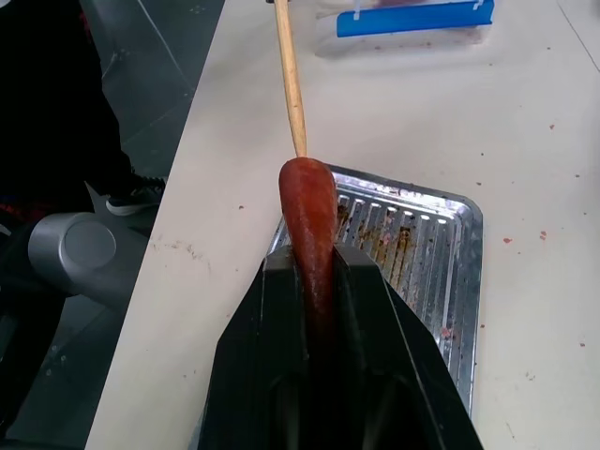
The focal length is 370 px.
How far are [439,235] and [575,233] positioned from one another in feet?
0.340

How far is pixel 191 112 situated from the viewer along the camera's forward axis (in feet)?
1.144

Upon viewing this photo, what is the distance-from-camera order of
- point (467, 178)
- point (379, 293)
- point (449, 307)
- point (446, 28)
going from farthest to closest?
1. point (446, 28)
2. point (467, 178)
3. point (449, 307)
4. point (379, 293)

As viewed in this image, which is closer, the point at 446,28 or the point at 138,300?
the point at 138,300

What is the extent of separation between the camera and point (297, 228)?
0.297 ft

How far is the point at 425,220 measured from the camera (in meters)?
0.276

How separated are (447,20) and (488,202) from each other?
19.4 centimetres

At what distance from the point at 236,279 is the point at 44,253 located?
243mm

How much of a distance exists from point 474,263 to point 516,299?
35mm

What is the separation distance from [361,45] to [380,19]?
5.2 cm

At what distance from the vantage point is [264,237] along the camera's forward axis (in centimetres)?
27.8

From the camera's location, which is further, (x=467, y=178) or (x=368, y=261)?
(x=467, y=178)

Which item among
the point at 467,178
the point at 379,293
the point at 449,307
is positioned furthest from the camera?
the point at 467,178

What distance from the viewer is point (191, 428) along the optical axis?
213mm

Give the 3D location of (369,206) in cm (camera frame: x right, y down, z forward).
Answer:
(5.8, -1.3, 28.2)

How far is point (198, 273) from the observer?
26.2 centimetres

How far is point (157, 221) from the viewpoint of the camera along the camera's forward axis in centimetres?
27.8

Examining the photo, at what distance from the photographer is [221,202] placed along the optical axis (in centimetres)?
29.4

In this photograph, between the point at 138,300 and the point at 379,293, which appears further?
the point at 138,300

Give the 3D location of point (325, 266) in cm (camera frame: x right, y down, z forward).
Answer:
(0.7, 1.0, 8.3)

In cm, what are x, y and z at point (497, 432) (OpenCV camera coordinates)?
(11.4, 11.7, 20.5)

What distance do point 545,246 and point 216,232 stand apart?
0.795 ft

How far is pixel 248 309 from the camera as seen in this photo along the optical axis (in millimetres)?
69
